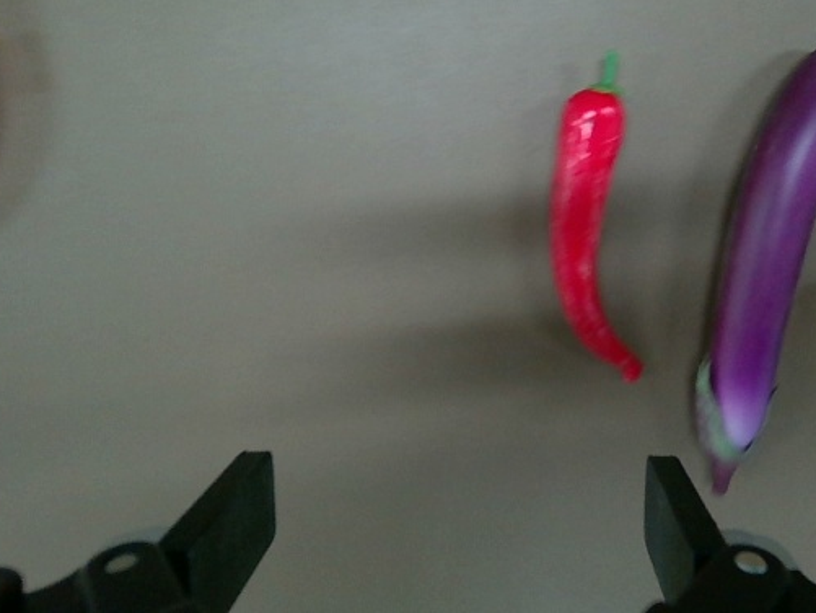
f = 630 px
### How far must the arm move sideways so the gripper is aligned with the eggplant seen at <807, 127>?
right: 156 mm

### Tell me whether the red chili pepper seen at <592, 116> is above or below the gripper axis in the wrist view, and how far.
up: 104 mm

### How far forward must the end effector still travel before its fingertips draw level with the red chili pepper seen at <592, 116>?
151 mm

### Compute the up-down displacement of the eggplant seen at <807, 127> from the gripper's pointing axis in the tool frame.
up: 98 mm

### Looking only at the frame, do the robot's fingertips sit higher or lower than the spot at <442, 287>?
lower

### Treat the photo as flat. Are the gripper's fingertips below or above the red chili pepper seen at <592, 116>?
below

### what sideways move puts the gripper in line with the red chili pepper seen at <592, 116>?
right: 54 mm

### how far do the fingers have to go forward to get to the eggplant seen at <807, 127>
146 mm

